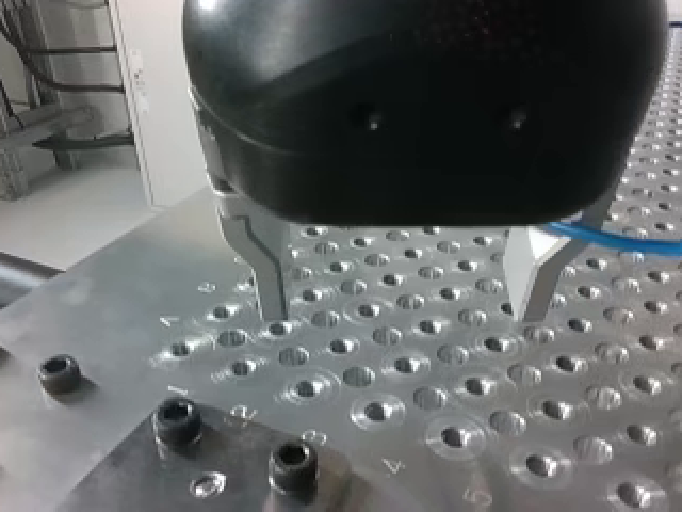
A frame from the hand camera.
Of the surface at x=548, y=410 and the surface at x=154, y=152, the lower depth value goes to the surface at x=548, y=410.
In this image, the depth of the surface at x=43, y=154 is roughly 194 centimeters.
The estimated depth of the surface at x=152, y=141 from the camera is 166 centimeters.
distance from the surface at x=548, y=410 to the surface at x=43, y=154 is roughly 204 centimeters
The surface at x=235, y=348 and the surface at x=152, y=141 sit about 157 centimeters from each other.
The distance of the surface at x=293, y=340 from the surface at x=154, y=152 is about 158 centimeters.
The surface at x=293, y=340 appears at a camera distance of 19 centimeters.
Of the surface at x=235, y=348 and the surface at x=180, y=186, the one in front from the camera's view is the surface at x=235, y=348.
